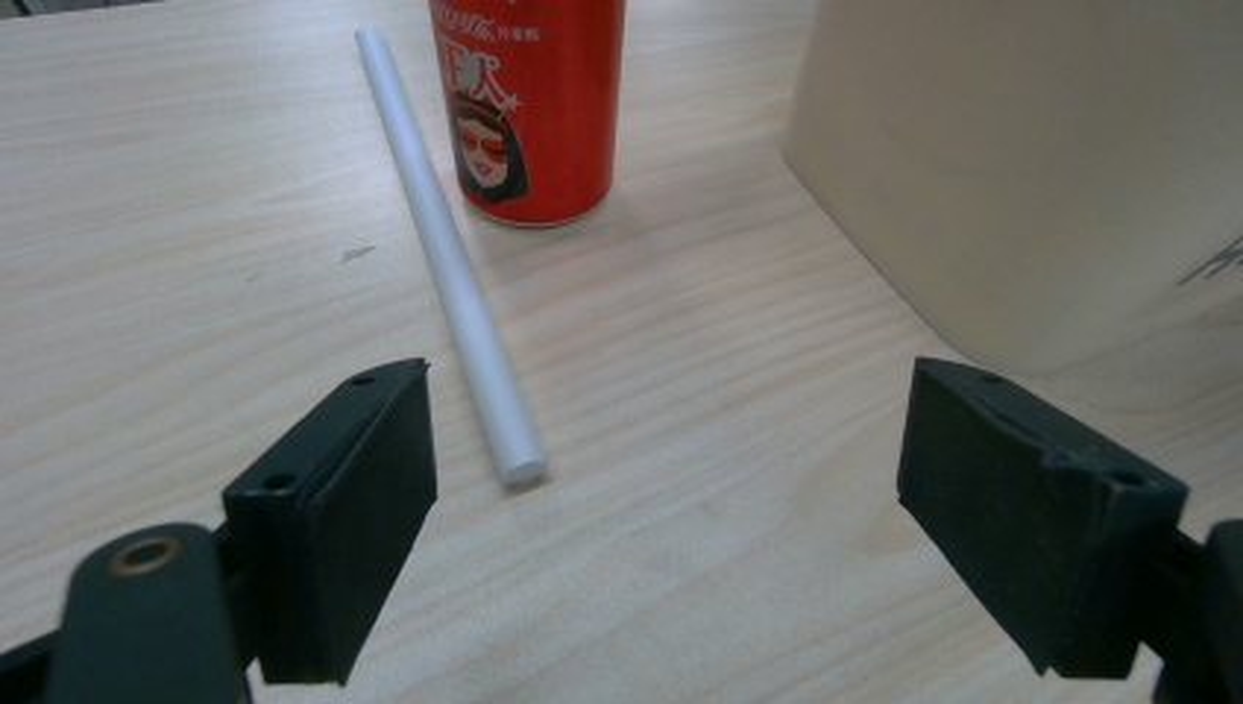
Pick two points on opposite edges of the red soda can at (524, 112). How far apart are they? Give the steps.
True size ≈ 5.1 cm
Edges: (447, 112), (614, 112)
Apparent size = 614 − 447 = 167 px
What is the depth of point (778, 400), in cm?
18.8
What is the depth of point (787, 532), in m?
0.164
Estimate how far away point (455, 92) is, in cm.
18.6
